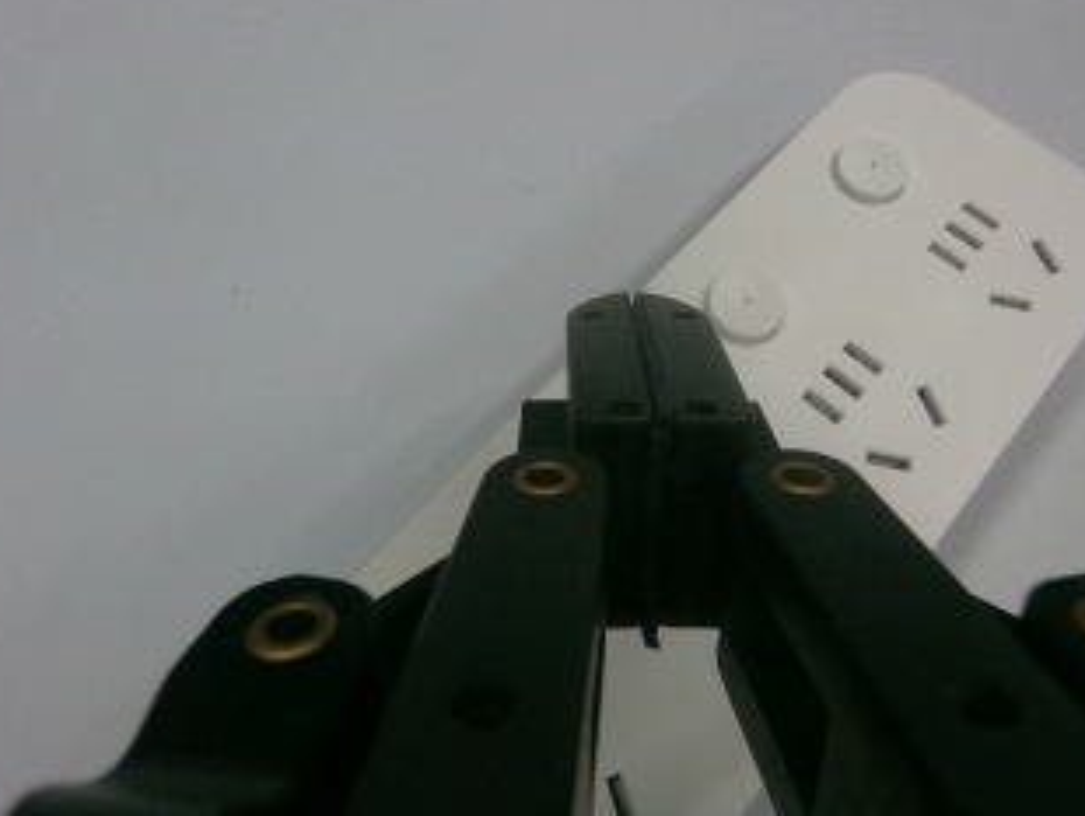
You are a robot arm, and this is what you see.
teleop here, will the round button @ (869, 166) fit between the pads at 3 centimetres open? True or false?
true
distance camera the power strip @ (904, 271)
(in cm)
15 centimetres
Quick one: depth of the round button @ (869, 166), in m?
0.16 metres
